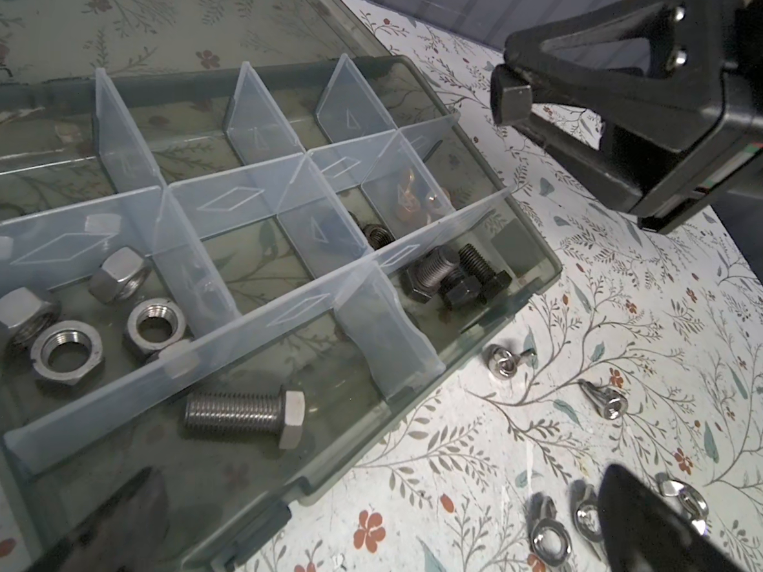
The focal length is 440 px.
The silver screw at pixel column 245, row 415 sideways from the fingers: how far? left 5.8 centimeters
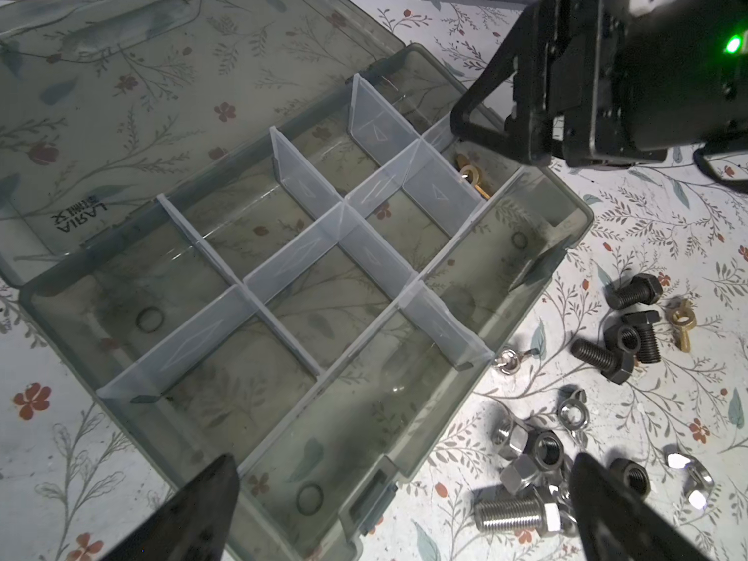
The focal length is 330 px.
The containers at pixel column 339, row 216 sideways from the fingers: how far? left 3.9 centimeters
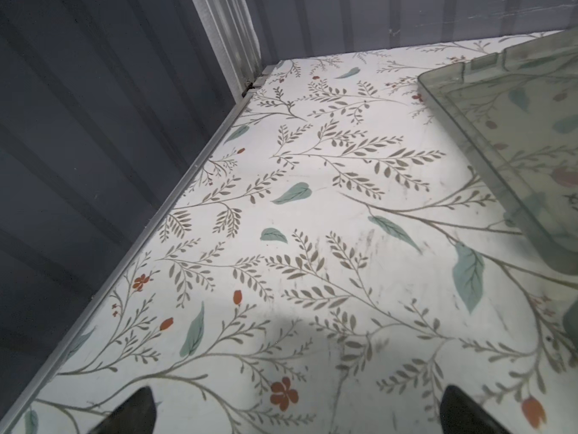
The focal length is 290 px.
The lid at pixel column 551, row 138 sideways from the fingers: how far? right 16.9 centimeters
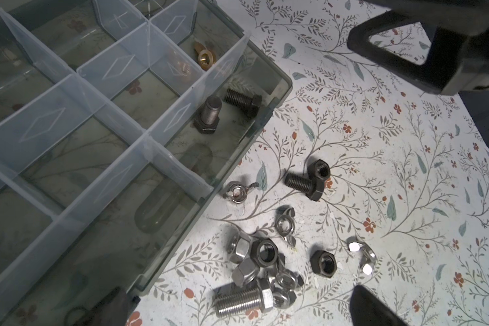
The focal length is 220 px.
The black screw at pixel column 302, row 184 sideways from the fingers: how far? right 7.2 centimeters
